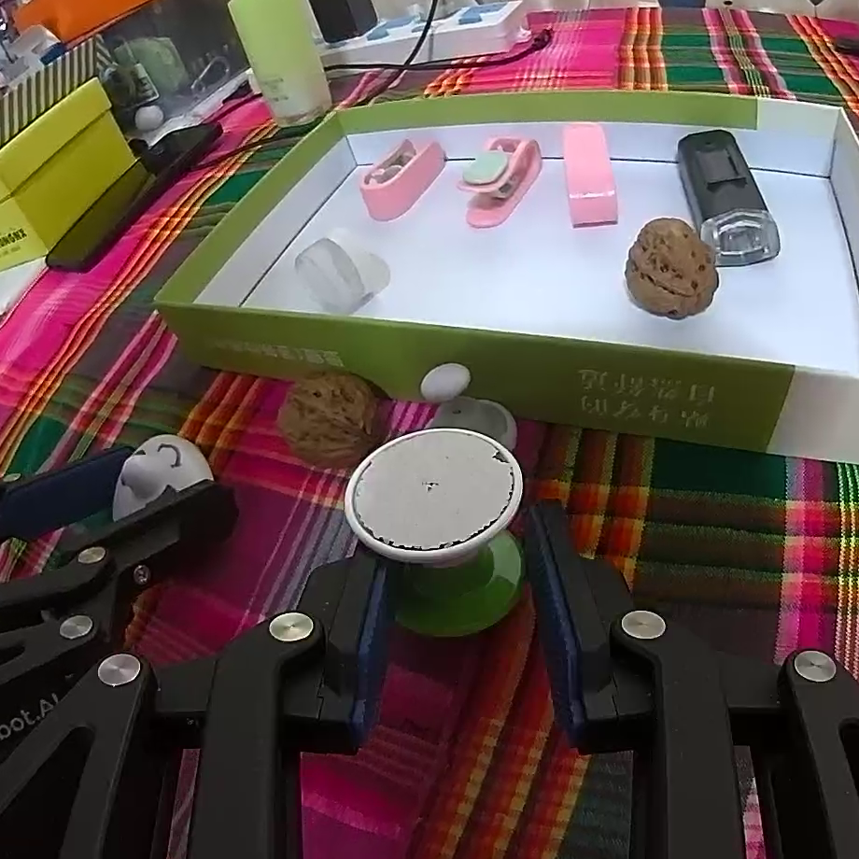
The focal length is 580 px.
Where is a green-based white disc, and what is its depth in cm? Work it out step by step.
Location: (436, 508)
Edges: (355, 531), (505, 531)
Apparent size = 505 − 355 = 150 px
Actual size ≈ 2.7 cm
Distance = focal length × actual size / apparent size = 580 × 2.7 / 150 = 10.4 cm
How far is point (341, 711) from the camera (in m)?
0.068
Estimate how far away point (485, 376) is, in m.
0.149
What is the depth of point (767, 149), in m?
0.204
